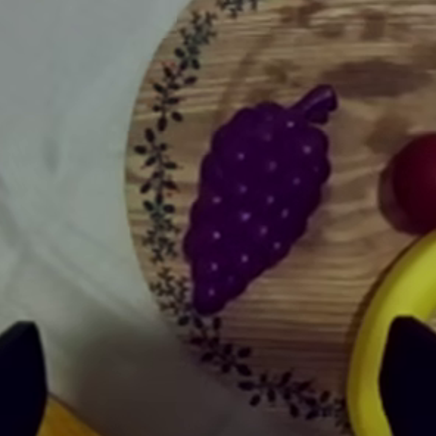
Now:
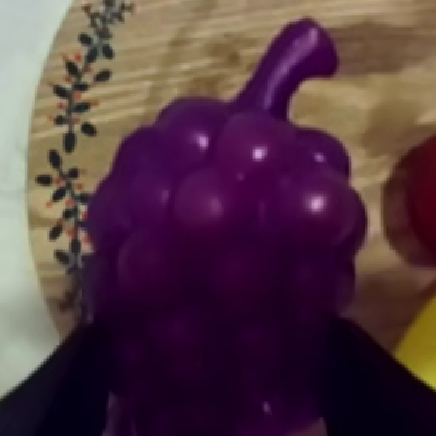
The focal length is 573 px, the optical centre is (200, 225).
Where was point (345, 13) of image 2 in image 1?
[362, 54]
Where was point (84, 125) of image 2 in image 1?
[174, 113]
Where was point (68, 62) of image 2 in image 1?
[165, 67]
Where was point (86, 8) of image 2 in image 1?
[182, 30]
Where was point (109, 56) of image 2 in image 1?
[196, 67]
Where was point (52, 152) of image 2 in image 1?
[148, 130]
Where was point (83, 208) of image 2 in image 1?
[168, 172]
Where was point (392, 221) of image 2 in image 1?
[384, 199]
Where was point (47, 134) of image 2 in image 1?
[146, 117]
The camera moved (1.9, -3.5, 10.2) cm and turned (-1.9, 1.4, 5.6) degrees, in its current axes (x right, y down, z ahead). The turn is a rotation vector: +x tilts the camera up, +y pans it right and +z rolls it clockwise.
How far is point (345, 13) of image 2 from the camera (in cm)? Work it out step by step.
Match in image 1: (362, 54)
Lens distortion: too large to triangulate
Depth by eye ~ 22.9 cm
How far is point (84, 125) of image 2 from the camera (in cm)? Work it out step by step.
Match in image 1: (174, 113)
Lens distortion: small
Corrected for the turn = (174, 113) rotated by (1.9, -1.4, -5.6) degrees = (148, 97)
Parallax in x = 148 - 84 = 64 px
Pixels from centre = 148 - 200 = -52 px
Depth = (focal length * move right - pixels from centre * move ahead) / parallax = (573 * 1.9 - (-52) * 10.2) / 64 = (1088.7 - (-530.4)) / 64 = 1619.1 / 64 = 25.3 cm
